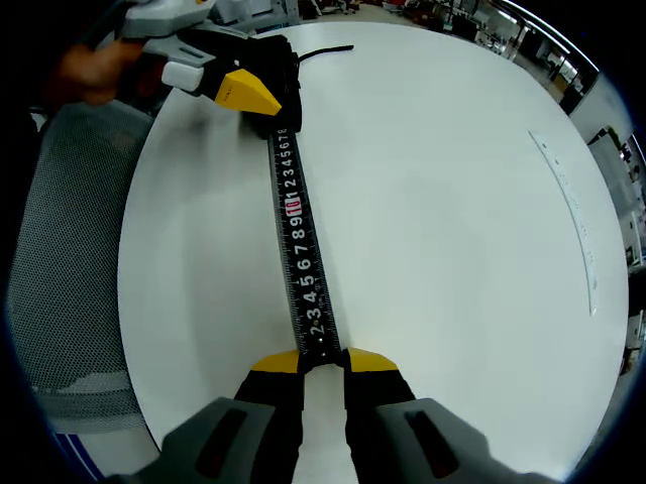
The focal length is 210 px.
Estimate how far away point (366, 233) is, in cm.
14.4
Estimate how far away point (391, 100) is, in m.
0.182
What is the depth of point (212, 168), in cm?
16.7
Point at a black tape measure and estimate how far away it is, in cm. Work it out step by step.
Location: (310, 307)
Opposite edges: (281, 252), (317, 245)
Apparent span = sqrt((317 - 281)^2 + (252 - 245)^2) = 37 px
Physical span ≈ 2.1 cm
Depth = focal length * physical span / apparent span = 210 * 2.1 / 37 = 11.9 cm
